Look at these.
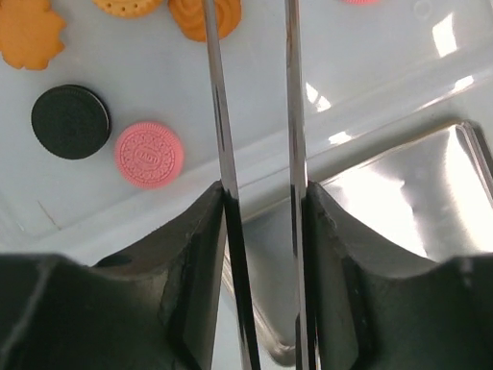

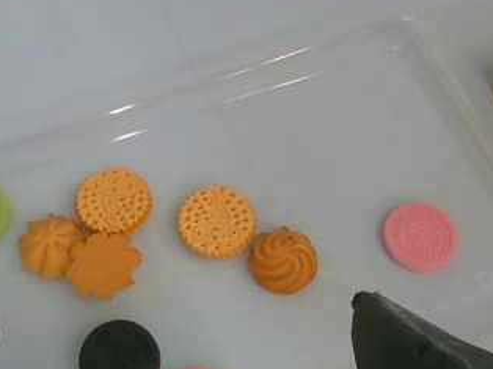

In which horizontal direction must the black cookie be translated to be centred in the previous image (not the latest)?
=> Right.
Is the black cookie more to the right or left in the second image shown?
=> Left.
